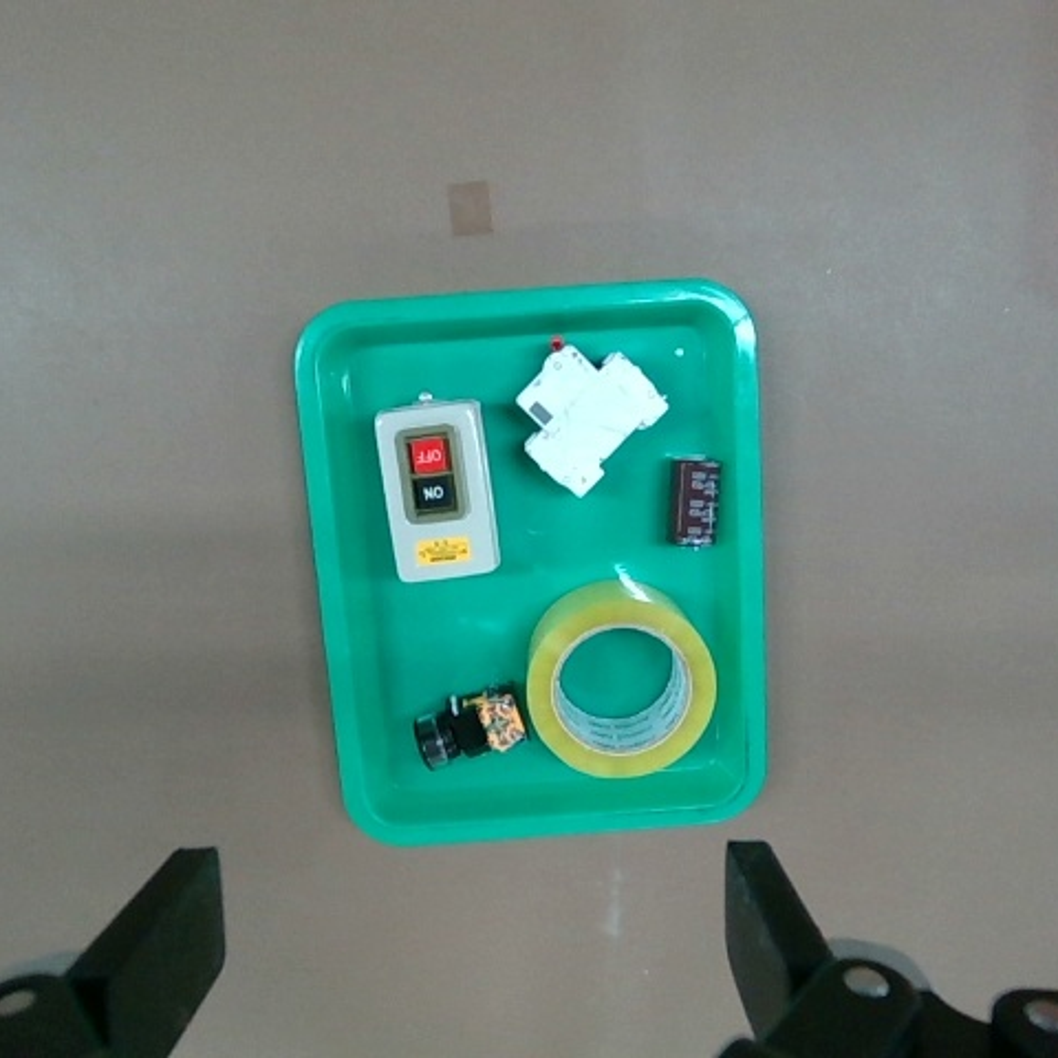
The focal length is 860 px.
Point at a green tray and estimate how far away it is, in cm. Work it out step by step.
Pixel: (404, 644)
Opposite edges: (520, 292), (560, 832)
Apparent span = √((560 − 520)² + (832 − 292)²) = 541 px
Physical span ≈ 33.2 cm
Depth = focal length × physical span ÷ apparent span = 860 × 33.2 ÷ 541 = 52.8 cm
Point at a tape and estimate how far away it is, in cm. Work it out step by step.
Pixel: (609, 748)
Opposite edges: (527, 678), (715, 678)
Apparent span = 715 − 527 = 188 px
Physical span ≈ 11.0 cm
Depth = focal length × physical span ÷ apparent span = 860 × 11.0 ÷ 188 = 50.3 cm
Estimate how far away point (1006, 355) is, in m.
0.516
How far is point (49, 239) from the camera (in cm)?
49.5
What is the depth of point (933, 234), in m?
0.502
